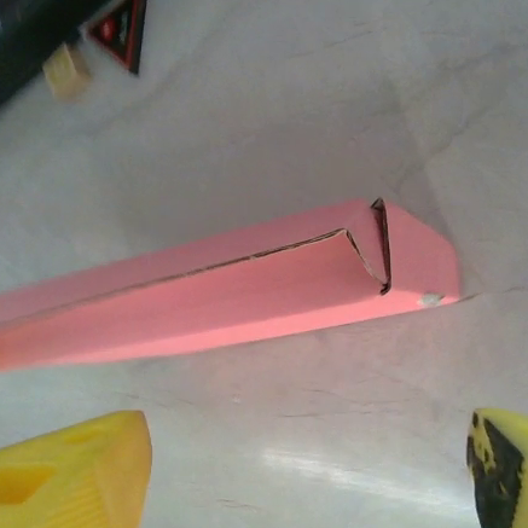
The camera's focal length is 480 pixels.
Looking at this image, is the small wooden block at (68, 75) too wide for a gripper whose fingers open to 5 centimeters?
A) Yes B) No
B

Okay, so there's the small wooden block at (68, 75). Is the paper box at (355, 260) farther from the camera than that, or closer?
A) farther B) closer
B

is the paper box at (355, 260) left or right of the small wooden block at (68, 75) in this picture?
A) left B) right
B

